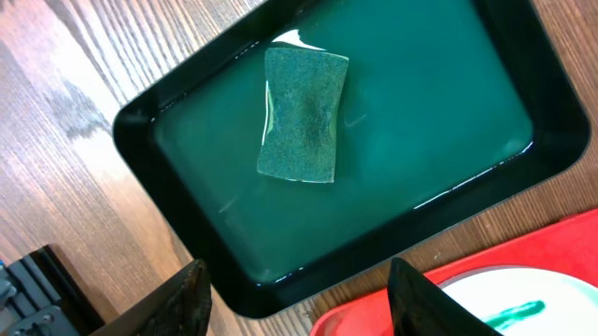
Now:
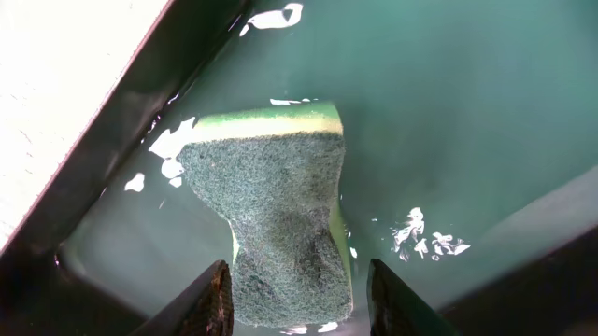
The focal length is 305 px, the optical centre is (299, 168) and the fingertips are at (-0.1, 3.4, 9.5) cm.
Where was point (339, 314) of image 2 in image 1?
[323, 177]
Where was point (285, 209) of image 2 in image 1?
[309, 96]
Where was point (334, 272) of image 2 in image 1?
[326, 150]
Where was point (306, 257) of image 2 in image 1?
[311, 135]
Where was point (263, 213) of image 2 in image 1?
[298, 92]
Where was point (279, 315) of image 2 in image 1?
[287, 169]
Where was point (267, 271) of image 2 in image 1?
[290, 134]
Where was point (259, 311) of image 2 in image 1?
[276, 164]
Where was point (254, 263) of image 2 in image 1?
[286, 126]
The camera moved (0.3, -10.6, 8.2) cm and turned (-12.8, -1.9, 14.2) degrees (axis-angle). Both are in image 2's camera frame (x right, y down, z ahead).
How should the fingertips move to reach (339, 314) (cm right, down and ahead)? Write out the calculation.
Match in image 1: (323, 177)
Lens distortion: small
With the camera's turn undone = (323, 177) rotated by (12.8, 1.9, -14.2) degrees = (327, 101)
Shift in y = 101 - 314 = -213 px
Pixels from centre = 101 - 168 = -67 px
Depth = (focal length * move down - pixels from centre * move ahead) / shift = (305 * (-10.6) - (-67) * 8.2) / (-213) = (-3233 - (-549.4)) / (-213) = -2683.6 / (-213) = 12.6 cm
Right of the camera = (x - centre x) * depth / focal length = (339 - 299) * 12.6 / 305 = 1.7 cm
Down from the camera = (y - centre y) * depth / focal length = (314 - 168) * 12.6 / 305 = 6.0 cm
From the fingertips = (right, down, depth) - fingertips = (1.7, 6.0, 12.6) - (-0.1, 3.4, 9.5) = (1.8, 2.6, 3.1) cm
Would the fingertips close on that exact spot? no
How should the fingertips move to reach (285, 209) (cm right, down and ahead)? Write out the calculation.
Match in image 1: (309, 96)
Lens distortion: small
With the camera's turn undone = (309, 96) rotated by (12.8, 1.9, -14.2) degrees = (292, 18)
Shift in y = 18 - 209 = -191 px
Pixels from centre = 18 - 168 = -150 px
Depth = (focal length * move down - pixels from centre * move ahead) / shift = (305 * (-10.6) - (-150) * 8.2) / (-191) = (-3233 - (-1230)) / (-191) = -2003 / (-191) = 10.5 cm
Right of the camera = (x - centre x) * depth / focal length = (285 - 299) * 10.5 / 305 = -0.5 cm
Down from the camera = (y - centre y) * depth / focal length = (209 - 168) * 10.5 / 305 = 1.4 cm
From the fingertips = (right, down, depth) - fingertips = (-0.5, 1.4, 10.5) - (-0.1, 3.4, 9.5) = (-0.4, -2.0, 1.0) cm
Would the fingertips close on that exact spot? no
